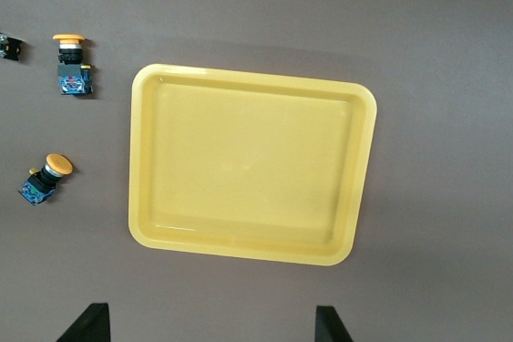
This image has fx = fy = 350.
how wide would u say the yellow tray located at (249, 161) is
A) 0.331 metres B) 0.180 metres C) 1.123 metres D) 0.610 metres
A)
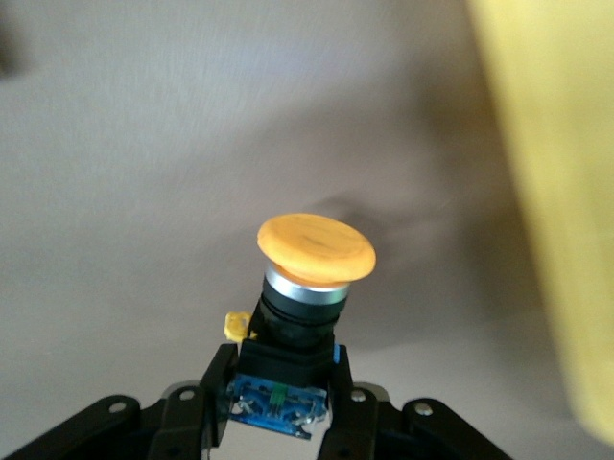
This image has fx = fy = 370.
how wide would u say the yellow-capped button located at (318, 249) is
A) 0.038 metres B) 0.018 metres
A)
